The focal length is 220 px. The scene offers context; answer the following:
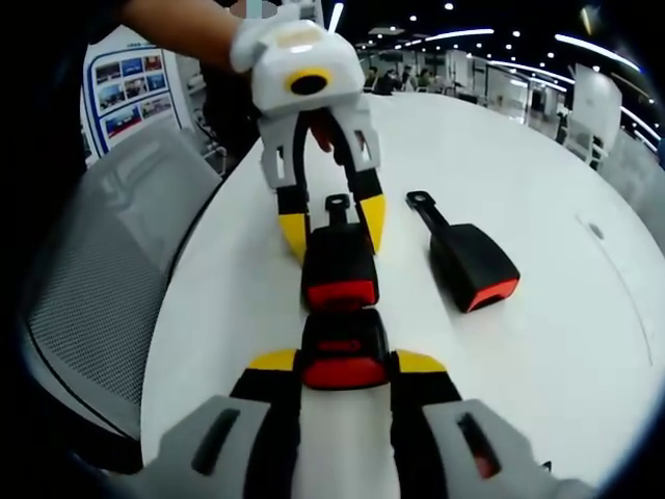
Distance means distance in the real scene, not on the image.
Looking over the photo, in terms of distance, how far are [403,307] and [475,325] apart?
0.06 meters

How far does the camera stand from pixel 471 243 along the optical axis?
0.471 ft

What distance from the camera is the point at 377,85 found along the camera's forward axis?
3.688 ft

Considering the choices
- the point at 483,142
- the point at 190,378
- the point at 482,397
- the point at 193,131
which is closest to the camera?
the point at 482,397

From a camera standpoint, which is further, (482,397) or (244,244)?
(244,244)

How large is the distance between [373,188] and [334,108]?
7.2cm

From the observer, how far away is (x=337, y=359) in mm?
102

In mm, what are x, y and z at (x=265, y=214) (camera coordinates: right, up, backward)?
(-90, 47, -252)

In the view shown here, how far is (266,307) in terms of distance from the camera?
0.530 feet

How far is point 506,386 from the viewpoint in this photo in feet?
0.30

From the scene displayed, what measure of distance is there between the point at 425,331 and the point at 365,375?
0.06m

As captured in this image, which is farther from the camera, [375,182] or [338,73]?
[375,182]

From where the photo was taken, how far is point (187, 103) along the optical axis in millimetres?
1414

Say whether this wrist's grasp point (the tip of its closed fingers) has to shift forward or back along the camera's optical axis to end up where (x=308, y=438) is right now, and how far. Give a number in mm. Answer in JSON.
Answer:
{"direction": "back", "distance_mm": 33}

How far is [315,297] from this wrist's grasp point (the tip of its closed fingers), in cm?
4.0

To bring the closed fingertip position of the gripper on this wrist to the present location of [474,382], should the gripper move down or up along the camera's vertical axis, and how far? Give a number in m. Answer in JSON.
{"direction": "down", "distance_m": 0.019}

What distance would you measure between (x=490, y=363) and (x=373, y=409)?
8.2 cm

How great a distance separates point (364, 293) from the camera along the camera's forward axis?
0.13 m

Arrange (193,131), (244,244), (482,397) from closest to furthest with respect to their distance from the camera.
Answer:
(482,397), (244,244), (193,131)

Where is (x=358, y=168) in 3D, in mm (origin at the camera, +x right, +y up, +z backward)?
(15, 66, -161)

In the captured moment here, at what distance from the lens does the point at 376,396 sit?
10.8cm

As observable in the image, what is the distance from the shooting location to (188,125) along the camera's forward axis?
59.87 inches

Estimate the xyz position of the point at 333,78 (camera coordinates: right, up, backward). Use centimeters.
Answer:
(-0.4, 10.5, -10.0)

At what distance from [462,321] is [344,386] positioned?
0.301 ft

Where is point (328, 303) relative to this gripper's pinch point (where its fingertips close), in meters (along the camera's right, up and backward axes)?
(-0.011, 0.031, -0.009)

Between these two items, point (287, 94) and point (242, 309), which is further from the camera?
point (242, 309)

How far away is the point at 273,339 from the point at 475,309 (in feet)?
0.48
